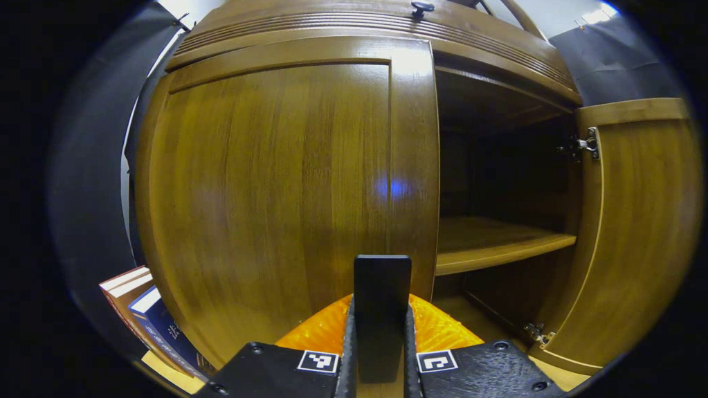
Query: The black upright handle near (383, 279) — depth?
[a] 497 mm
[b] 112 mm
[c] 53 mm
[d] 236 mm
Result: b
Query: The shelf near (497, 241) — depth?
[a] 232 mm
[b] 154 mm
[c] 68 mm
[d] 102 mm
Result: a
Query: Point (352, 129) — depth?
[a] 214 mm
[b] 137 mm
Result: b
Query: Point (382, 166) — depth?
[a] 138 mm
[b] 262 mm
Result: a
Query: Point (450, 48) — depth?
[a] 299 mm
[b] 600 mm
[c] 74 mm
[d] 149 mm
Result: d
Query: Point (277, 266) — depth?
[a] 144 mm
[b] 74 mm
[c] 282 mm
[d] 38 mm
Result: a
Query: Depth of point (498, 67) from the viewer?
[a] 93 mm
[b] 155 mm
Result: b
